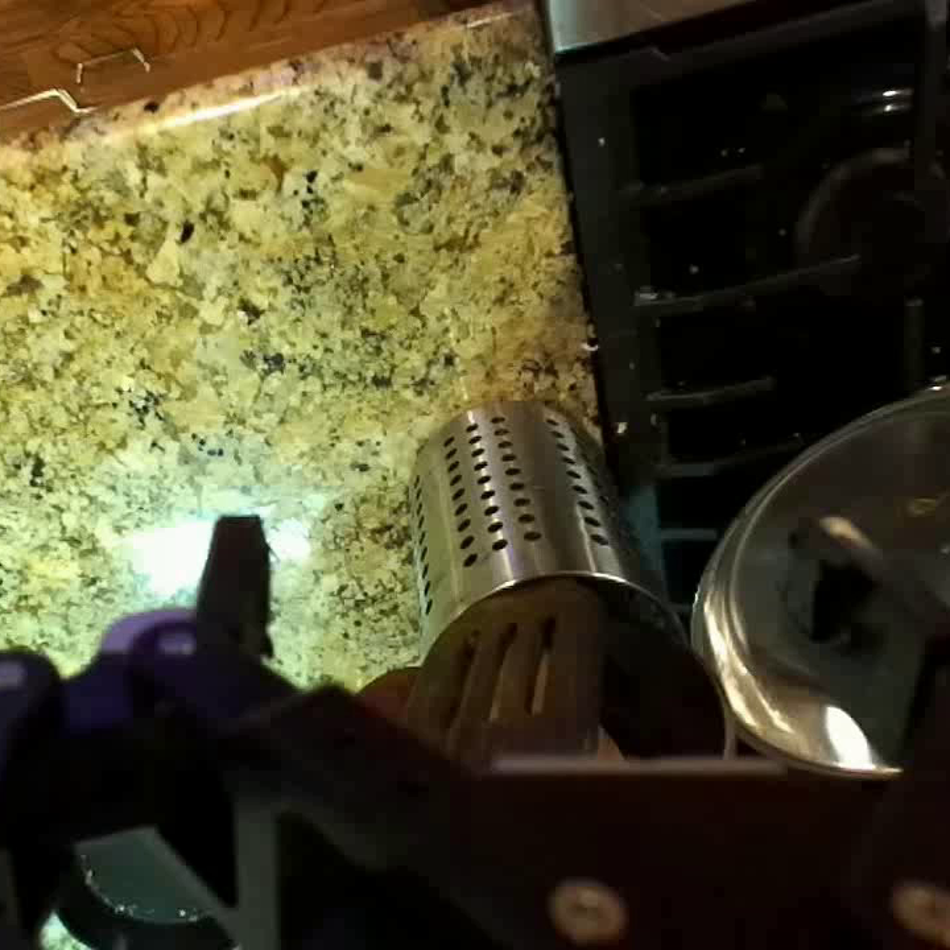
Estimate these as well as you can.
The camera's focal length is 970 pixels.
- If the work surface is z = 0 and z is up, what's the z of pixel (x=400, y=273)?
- 0.000 m
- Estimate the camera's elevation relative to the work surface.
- 0.529 m
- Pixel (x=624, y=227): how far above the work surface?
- 0.019 m
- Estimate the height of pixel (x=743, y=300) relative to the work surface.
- 0.021 m
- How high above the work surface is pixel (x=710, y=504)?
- 0.020 m
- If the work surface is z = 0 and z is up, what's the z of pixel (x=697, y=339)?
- 0.019 m
